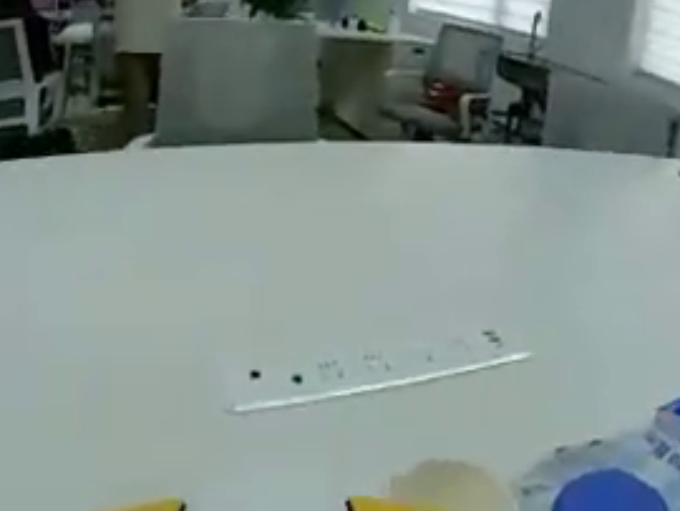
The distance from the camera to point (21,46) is 1.87 meters.
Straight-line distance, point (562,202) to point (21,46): 2.17 meters.
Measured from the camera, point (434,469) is 0.25 meters away.
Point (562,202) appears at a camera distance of 0.85 meters.
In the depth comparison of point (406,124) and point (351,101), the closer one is point (406,124).
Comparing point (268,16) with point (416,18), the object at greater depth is point (416,18).
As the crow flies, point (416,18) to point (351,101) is 1.19 meters.
